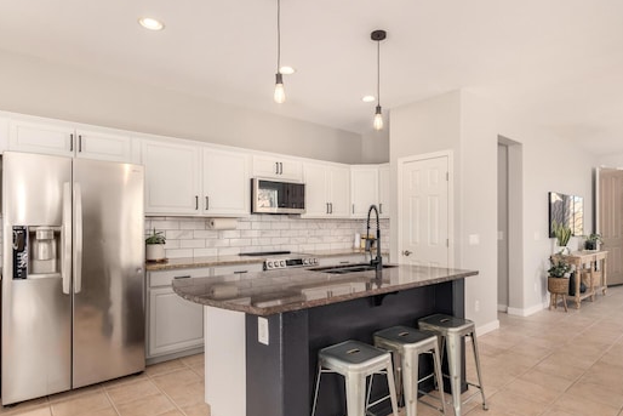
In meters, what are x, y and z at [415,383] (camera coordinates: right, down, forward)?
(0.59, 1.00, 2.04)

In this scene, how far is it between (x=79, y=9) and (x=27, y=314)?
7.39 feet

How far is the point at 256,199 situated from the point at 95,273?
1959 mm

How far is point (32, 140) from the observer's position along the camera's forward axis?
311 cm

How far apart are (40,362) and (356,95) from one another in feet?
13.0

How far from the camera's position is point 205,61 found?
3.52m

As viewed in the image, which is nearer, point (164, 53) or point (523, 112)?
point (164, 53)

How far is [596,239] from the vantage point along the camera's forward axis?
6.71m

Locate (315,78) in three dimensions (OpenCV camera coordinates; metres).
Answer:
(0.04, -1.35, 3.93)

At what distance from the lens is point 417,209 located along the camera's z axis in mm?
4473

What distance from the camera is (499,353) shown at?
363cm

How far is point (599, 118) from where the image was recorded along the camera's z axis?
210 inches

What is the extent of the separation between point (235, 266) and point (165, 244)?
0.82 m

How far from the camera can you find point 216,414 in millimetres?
2327

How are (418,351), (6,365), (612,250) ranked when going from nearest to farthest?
(418,351), (6,365), (612,250)

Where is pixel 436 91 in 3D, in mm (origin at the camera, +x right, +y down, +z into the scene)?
(1412, -1301, 4208)

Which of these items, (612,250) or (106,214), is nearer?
(106,214)

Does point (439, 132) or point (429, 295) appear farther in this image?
point (439, 132)

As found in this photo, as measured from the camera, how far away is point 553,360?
3430 millimetres

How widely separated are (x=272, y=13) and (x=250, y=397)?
2.55 metres

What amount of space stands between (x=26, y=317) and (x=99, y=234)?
77 cm

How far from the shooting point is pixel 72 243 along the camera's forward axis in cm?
285

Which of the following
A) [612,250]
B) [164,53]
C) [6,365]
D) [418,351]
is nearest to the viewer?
[418,351]
